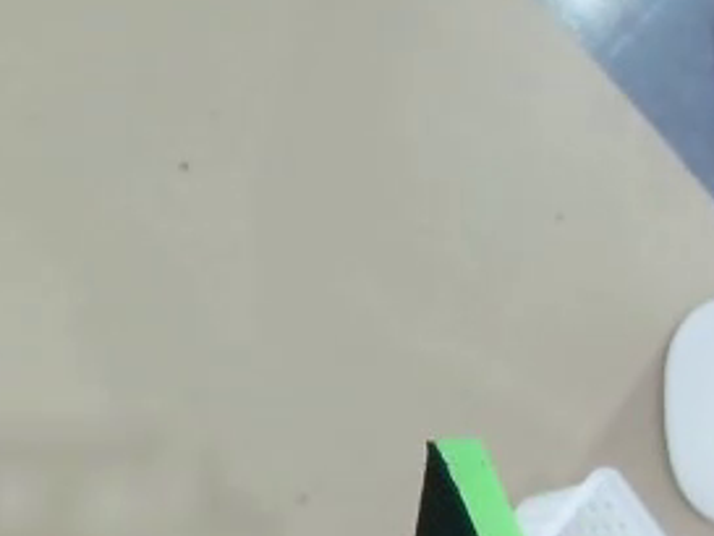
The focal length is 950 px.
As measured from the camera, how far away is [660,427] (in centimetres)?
51.4

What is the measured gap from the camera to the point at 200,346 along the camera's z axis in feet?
1.45

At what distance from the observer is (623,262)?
529 mm

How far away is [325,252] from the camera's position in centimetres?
47.3

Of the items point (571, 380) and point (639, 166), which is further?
point (639, 166)

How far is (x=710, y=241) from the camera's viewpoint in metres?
0.55

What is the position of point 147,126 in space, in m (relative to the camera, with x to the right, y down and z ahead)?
(-0.102, -0.070, 0.457)

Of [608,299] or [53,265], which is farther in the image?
[608,299]

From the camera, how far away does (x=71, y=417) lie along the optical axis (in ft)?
1.36

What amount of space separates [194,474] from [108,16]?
234 mm

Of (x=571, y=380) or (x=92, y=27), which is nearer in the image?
(x=92, y=27)

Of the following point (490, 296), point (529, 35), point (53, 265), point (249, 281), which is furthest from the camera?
point (529, 35)

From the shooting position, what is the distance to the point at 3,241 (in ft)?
1.38

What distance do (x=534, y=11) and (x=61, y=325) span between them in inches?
12.94

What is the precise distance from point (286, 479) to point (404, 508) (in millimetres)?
61

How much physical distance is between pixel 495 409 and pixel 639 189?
0.532ft

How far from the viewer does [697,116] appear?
1732mm

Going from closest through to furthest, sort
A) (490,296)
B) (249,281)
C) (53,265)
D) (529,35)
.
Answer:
(53,265) < (249,281) < (490,296) < (529,35)

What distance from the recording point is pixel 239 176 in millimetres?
466

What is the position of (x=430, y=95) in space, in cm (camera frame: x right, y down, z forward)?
(4.1, -9.3, 51.2)

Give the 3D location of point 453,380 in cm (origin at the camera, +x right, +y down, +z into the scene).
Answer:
(5.0, 5.7, 47.9)

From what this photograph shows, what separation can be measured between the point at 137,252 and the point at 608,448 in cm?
27.0

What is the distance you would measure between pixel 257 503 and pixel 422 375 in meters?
0.10
